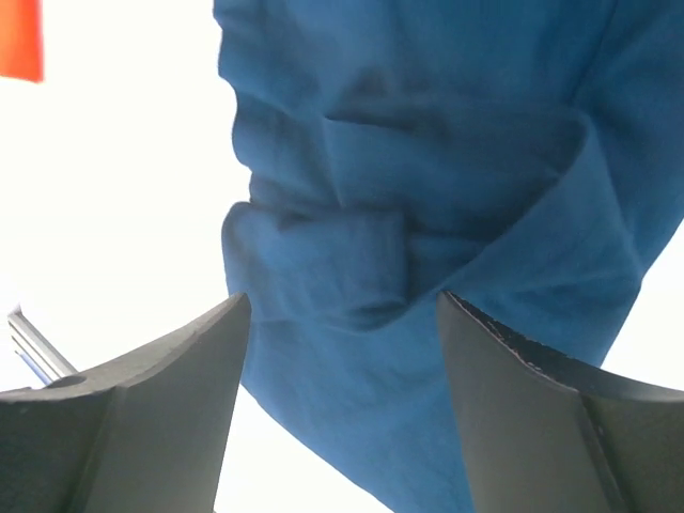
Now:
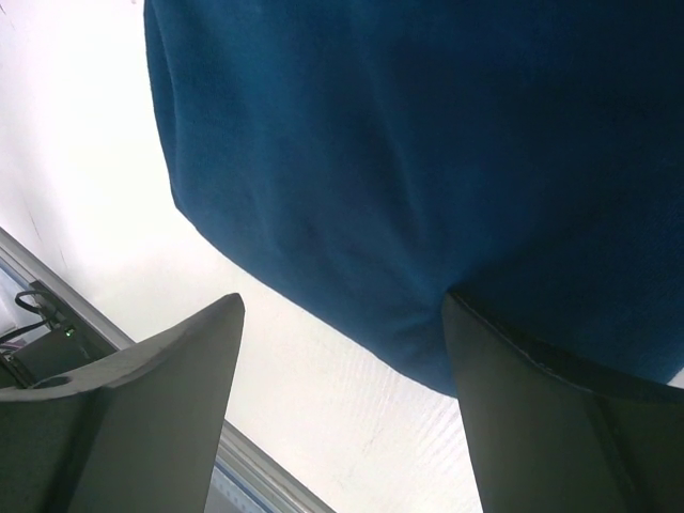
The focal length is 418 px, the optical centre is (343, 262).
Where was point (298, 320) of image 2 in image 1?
[306, 457]
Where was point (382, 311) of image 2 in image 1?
[362, 461]
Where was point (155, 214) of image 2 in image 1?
hidden
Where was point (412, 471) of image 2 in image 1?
out of view
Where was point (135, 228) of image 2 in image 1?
hidden
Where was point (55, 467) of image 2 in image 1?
on the gripper
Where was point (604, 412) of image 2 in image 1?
on the gripper
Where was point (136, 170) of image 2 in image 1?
hidden
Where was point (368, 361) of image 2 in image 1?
[354, 492]
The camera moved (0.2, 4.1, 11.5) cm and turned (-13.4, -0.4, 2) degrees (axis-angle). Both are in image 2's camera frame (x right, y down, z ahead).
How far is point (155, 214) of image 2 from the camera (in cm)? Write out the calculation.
Match in image 1: hidden, so can't triangulate
Depth ≈ 25.2 cm
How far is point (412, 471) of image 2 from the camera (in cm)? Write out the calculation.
Match in image 1: out of view, so can't triangulate
Depth ≈ 22.6 cm
